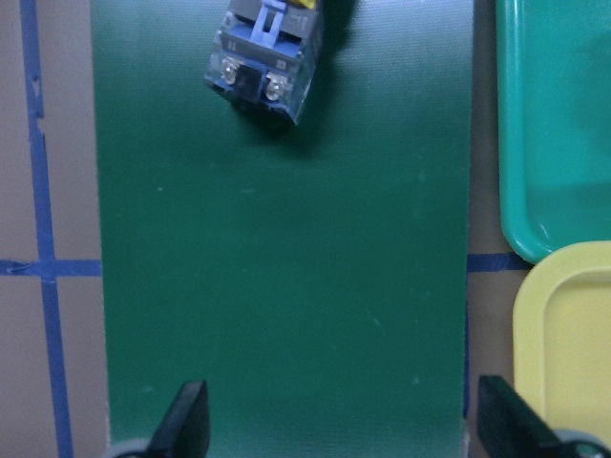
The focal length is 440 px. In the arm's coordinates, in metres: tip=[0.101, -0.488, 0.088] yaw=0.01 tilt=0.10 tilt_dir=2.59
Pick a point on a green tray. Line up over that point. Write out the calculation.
Green tray: pixel (555, 43)
Spot straight below the gripper: (341, 370)
Gap right in the picture ≈ 0.110 m
Gap up in the picture ≈ 0.149 m
Picture right, in the arm's axes = (cos(yaw), sin(yaw)) = (cos(0.01), sin(0.01)) = (1.000, 0.010)
Picture up, in the arm's axes = (-sin(yaw), cos(yaw)) = (-0.010, 1.000)
Move = gap right * picture right + gap up * picture up = 0.110 * (1.000, 0.010) + 0.149 * (-0.010, 1.000) = (0.109, 0.150) m
Goal = tip + move = (0.101, -0.488) + (0.109, 0.150) = (0.210, -0.338) m
Length of the move = sqrt(0.109^2 + 0.150^2) = 0.185 m
Lined up before the move (within 0.02 m)? 0.185 >= 0.02, so no
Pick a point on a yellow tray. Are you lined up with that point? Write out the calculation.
Yellow tray: pixel (563, 301)
Spot straight below the gripper: (341, 370)
Gap right in the picture ≈ 0.118 m
Gap up in the picture ≈ 0.015 m
Picture right, in the arm's axes = (cos(yaw), sin(yaw)) = (cos(0.01), sin(0.01)) = (1.000, 0.010)
Picture up, in the arm's axes = (-sin(yaw), cos(yaw)) = (-0.010, 1.000)
Move = gap right * picture right + gap up * picture up = 0.118 * (1.000, 0.010) + 0.015 * (-0.010, 1.000) = (0.118, 0.016) m
Goal = tip + move = (0.101, -0.488) + (0.118, 0.016) = (0.219, -0.472) m
Length of the move = sqrt(0.118^2 + 0.016^2) = 0.119 m
Lined up (within 0.02 m)? 0.119 >= 0.02, so no
